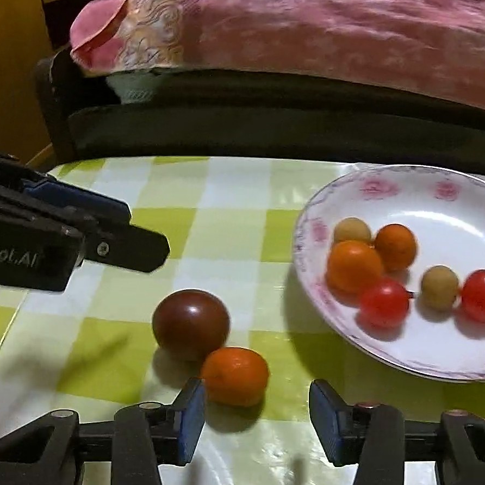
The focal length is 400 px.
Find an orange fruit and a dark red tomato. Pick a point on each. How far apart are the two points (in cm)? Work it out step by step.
Orange fruit: at (234, 376), depth ~ 18.7 cm
Dark red tomato: at (191, 323), depth ~ 20.1 cm
Offset in the image plane ~ 3.3 cm
Depth offset = 20.1 - 18.7 = 1.4 cm
Straight-line distance = sqrt(offset in the image plane**2 + depth offset**2) = sqrt(3.3**2 + 1.4**2) = 3.6 cm
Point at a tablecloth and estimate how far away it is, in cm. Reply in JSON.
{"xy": [235, 212], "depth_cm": 30.5}
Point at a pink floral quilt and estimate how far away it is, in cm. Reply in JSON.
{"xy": [366, 27], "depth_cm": 26.1}
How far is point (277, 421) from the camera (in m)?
0.198
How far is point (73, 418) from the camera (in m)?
0.083
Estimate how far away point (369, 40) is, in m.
0.265
